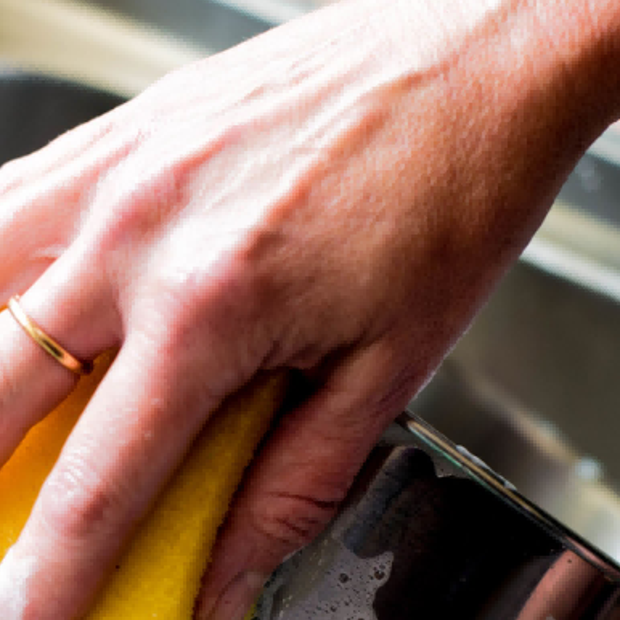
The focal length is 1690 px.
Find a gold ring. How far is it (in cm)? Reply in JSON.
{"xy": [47, 341], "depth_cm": 33.1}
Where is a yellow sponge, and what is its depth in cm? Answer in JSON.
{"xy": [145, 567], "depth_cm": 32.9}
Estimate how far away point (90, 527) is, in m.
0.319
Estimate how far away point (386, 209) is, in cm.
33.8
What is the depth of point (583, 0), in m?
0.356
